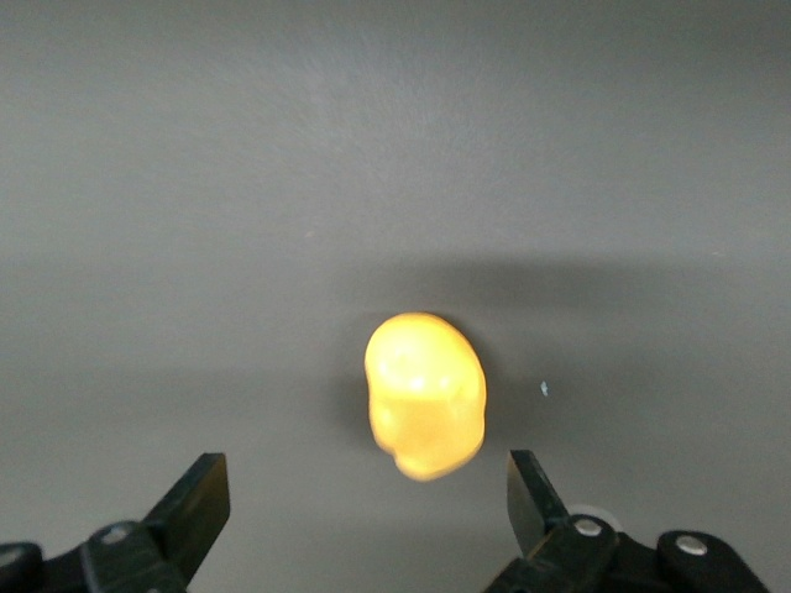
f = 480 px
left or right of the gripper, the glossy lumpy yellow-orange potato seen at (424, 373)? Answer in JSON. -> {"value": "right"}
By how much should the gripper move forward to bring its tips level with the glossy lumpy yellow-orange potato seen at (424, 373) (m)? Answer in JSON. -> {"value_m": 0.084}
